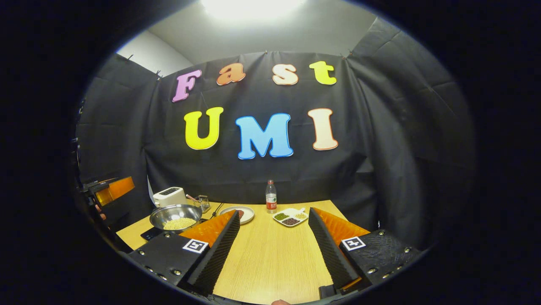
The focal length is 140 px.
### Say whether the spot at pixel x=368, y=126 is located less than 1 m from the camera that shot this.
yep

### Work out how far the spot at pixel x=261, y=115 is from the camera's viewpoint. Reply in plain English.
Maybe 0.83 m.

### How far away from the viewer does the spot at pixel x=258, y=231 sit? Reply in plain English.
Close to 0.54 m.

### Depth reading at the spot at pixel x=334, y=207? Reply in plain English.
Estimated at 0.69 m.

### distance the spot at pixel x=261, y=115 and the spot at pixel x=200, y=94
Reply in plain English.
0.54 m

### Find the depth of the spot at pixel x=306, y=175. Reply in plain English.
Its depth is about 0.82 m.

